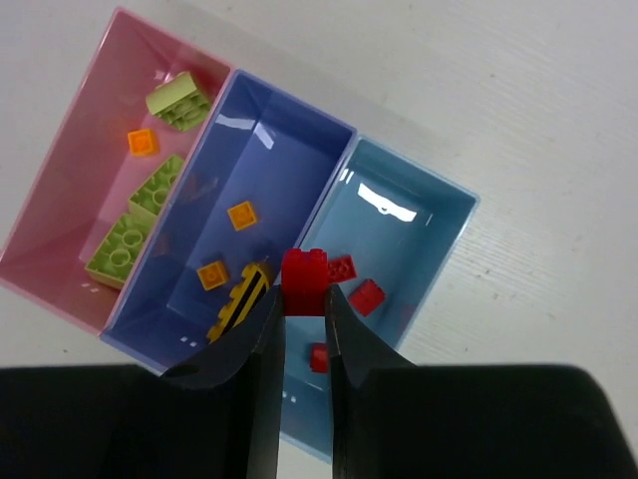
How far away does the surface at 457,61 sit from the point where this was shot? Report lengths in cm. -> Approximately 27.5 centimetres.
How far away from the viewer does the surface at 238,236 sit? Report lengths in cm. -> Approximately 28.0 centimetres.
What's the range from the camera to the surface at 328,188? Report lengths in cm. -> Approximately 20.9 centimetres.
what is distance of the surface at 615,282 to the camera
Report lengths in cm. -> Approximately 27.8 centimetres.
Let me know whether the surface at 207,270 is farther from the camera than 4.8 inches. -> Yep.
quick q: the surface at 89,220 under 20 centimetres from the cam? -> Nope.
